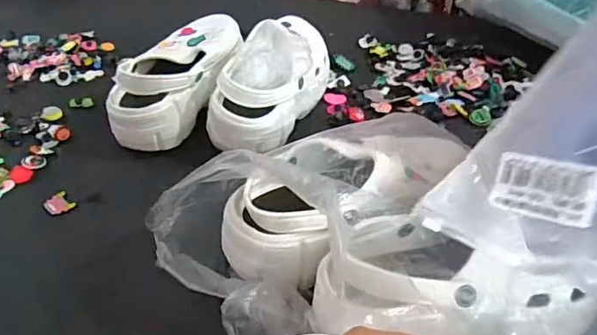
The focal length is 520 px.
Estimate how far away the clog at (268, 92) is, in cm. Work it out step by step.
Endpoints: (314, 28), (217, 148)
True size ~ 19.3 cm
Apparent size = sqrt((314 - 217)**2 + (148 - 28)**2) = 154 px
Distance = focal length * true size / apparent size = 520 * 19.3 / 154 = 65.2 cm
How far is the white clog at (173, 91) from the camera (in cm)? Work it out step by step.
Endpoints: (212, 14), (136, 150)
True size ~ 19.9 cm
Apparent size = sqrt((212 - 136)**2 + (150 - 14)**2) = 156 px
Distance = focal length * true size / apparent size = 520 * 19.9 / 156 = 66.3 cm
